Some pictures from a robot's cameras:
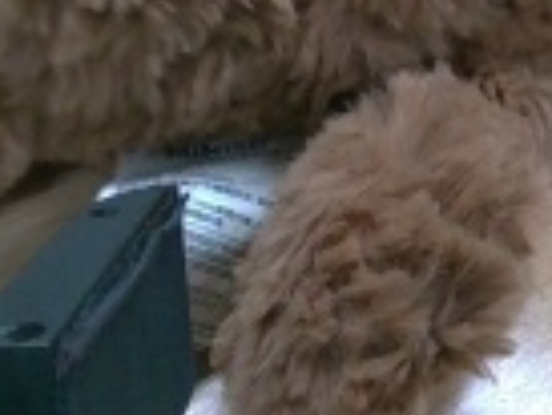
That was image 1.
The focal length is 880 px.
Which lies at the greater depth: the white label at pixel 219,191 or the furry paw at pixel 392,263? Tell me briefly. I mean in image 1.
The white label, it's more distant.
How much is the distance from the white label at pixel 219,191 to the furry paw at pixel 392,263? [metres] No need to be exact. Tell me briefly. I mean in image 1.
Best guess: 0.04 m.
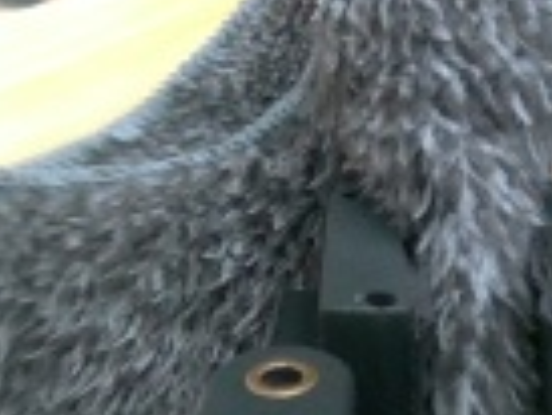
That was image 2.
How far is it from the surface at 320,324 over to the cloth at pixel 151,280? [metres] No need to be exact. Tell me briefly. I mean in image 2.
0.05 m or so.
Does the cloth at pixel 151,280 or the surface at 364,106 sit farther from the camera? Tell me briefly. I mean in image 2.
The cloth at pixel 151,280 is more distant.
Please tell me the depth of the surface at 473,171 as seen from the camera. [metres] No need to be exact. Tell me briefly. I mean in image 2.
0.10 m, roughly.
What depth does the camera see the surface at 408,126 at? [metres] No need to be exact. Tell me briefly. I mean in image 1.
I'd say 0.12 m.
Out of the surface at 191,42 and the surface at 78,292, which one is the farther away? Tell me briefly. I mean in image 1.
The surface at 191,42 is the more distant one.
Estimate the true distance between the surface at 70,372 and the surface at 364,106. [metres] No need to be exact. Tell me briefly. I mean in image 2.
About 0.06 m, straight-line.
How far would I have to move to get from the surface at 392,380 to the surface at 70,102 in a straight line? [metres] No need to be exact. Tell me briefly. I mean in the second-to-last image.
Close to 0.07 m.
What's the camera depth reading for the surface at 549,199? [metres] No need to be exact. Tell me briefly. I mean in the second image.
It's 0.10 m away.
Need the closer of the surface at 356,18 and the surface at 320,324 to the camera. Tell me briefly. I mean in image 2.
The closer one is the surface at 320,324.
